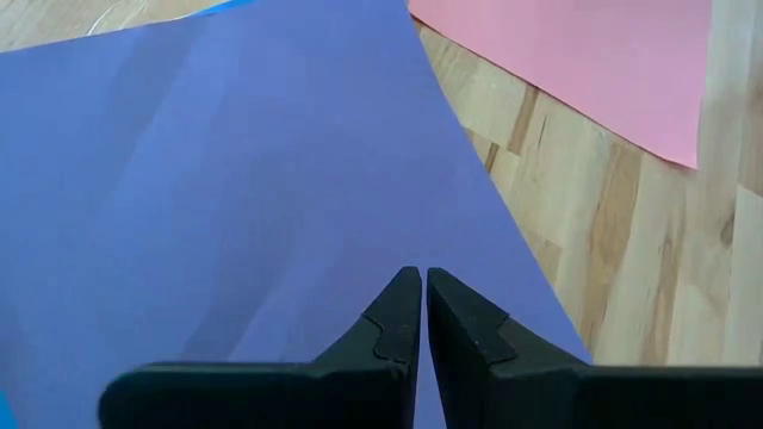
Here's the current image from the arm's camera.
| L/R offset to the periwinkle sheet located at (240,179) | 0.079 m to the left |
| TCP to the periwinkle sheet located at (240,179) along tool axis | 0.082 m |
